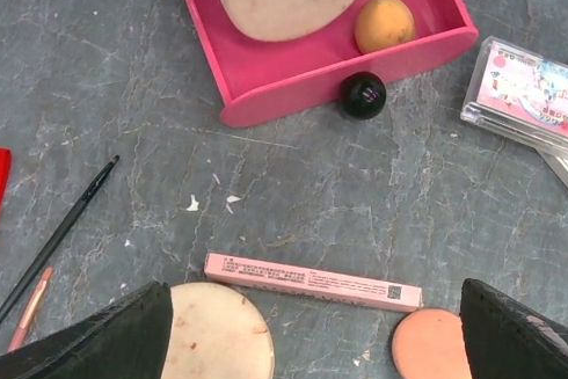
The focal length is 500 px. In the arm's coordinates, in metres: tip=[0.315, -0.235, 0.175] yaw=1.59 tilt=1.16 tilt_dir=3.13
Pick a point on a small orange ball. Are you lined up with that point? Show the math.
Small orange ball: at (384, 22)
Going straight down, the gripper lands at: (301, 333)
Error right in the picture ≈ 0.051 m
Error up in the picture ≈ 0.187 m
Picture right, in the arm's axes = (cos(yaw), sin(yaw)) = (cos(1.59), sin(1.59)) = (-0.019, 1.000)
Picture up, in the arm's axes = (-sin(yaw), cos(yaw)) = (-1.000, -0.019)
Move = error right * picture right + error up * picture up = 0.051 * (-0.019, 1.000) + 0.187 * (-1.000, -0.019) = (-0.188, 0.047) m
Goal = tip + move = (0.315, -0.235) + (-0.188, 0.047) = (0.127, -0.188) m
Length of the move = sqrt((-0.188)^2 + 0.047^2) = 0.194 m
Lined up (within 0.02 m)? 0.194 >= 0.02, so no
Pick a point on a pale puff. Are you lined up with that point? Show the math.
Pale puff: at (213, 361)
Going straight down, the gripper lands at: (301, 333)
Error right in the picture ≈ -0.050 m
Error up in the picture ≈ -0.016 m
Picture right, in the arm's axes = (cos(yaw), sin(yaw)) = (cos(1.59), sin(1.59)) = (-0.019, 1.000)
Picture up, in the arm's axes = (-sin(yaw), cos(yaw)) = (-1.000, -0.019)
Move = error right * picture right + error up * picture up = -0.050 * (-0.019, 1.000) + (-0.016) * (-1.000, -0.019) = (0.017, -0.050) m
Goal = tip + move = (0.315, -0.235) + (0.017, -0.050) = (0.332, -0.285) m
Length of the move = sqrt(0.017^2 + (-0.050)^2) = 0.053 m
Lined up (within 0.02 m)? 0.053 >= 0.02, so no
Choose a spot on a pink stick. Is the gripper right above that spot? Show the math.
Pink stick: at (313, 282)
Going straight down, the gripper lands at: (301, 333)
Error right in the picture ≈ 0.006 m
Error up in the picture ≈ 0.028 m
Picture right, in the arm's axes = (cos(yaw), sin(yaw)) = (cos(1.59), sin(1.59)) = (-0.019, 1.000)
Picture up, in the arm's axes = (-sin(yaw), cos(yaw)) = (-1.000, -0.019)
Move = error right * picture right + error up * picture up = 0.006 * (-0.019, 1.000) + 0.028 * (-1.000, -0.019) = (-0.028, 0.005) m
Goal = tip + move = (0.315, -0.235) + (-0.028, 0.005) = (0.287, -0.230) m
Length of the move = sqrt((-0.028)^2 + 0.005^2) = 0.028 m
Lined up (within 0.02 m)? 0.028 >= 0.02, so no
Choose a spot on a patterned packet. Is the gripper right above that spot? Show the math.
Patterned packet: at (555, 89)
Going straight down, the gripper lands at: (301, 333)
Error right in the picture ≈ 0.169 m
Error up in the picture ≈ 0.156 m
Picture right, in the arm's axes = (cos(yaw), sin(yaw)) = (cos(1.59), sin(1.59)) = (-0.019, 1.000)
Picture up, in the arm's axes = (-sin(yaw), cos(yaw)) = (-1.000, -0.019)
Move = error right * picture right + error up * picture up = 0.169 * (-0.019, 1.000) + 0.156 * (-1.000, -0.019) = (-0.159, 0.166) m
Goal = tip + move = (0.315, -0.235) + (-0.159, 0.166) = (0.156, -0.069) m
Length of the move = sqrt((-0.159)^2 + 0.166^2) = 0.230 m
Lined up (within 0.02 m)? 0.230 >= 0.02, so no
